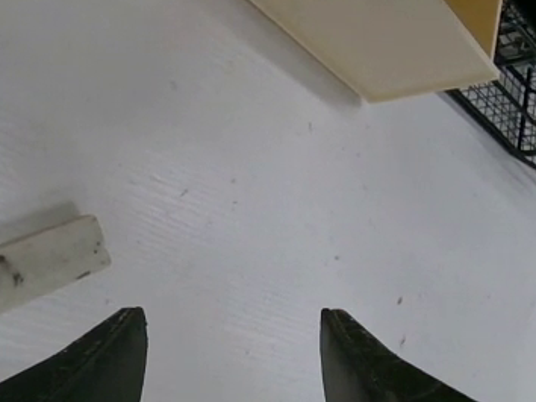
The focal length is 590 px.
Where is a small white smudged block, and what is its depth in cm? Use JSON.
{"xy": [24, 269], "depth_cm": 19.9}
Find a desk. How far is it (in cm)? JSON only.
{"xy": [264, 234], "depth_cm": 29.1}
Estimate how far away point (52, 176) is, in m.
0.215
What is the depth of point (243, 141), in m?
0.280
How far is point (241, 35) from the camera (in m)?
0.278
